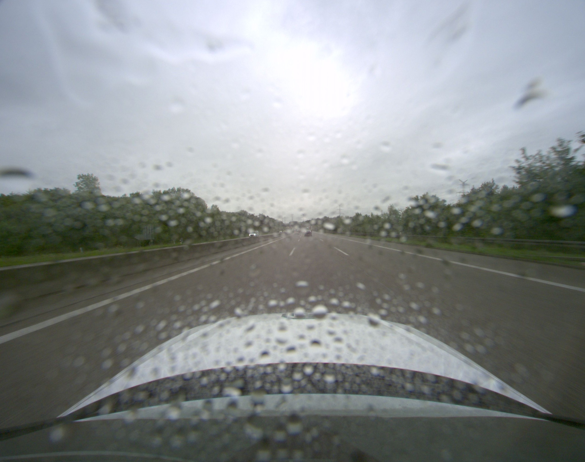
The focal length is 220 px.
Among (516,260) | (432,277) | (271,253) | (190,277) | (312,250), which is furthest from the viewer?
(312,250)

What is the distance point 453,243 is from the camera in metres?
17.7

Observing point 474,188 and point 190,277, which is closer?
point 190,277

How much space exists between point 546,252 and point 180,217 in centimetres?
7050

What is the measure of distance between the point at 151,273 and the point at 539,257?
1574cm

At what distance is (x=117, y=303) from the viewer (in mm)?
4823

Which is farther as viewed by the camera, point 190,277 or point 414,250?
point 414,250

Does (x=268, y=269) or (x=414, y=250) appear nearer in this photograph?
(x=268, y=269)

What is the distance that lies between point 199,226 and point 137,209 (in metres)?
15.9

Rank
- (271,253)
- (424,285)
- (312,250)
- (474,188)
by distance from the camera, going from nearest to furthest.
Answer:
(424,285)
(271,253)
(312,250)
(474,188)

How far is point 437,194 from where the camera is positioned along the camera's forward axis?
26.7 m

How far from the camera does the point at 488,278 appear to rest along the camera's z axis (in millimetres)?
6336

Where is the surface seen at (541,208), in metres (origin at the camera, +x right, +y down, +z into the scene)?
(14.99, -1.28, 13.40)

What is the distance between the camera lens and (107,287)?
20.6ft

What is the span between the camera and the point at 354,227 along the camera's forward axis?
207 ft

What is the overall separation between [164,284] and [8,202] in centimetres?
7550

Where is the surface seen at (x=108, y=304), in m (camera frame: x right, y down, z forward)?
(-4.09, 1.62, 4.76)

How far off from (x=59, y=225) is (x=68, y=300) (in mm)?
50288

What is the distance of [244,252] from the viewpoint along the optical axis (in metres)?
15.8

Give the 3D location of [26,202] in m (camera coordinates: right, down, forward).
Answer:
(-59.45, -6.00, 48.15)

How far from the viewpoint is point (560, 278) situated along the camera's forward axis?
6206 mm

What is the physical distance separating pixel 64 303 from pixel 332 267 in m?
7.72

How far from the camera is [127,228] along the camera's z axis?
48.6 m
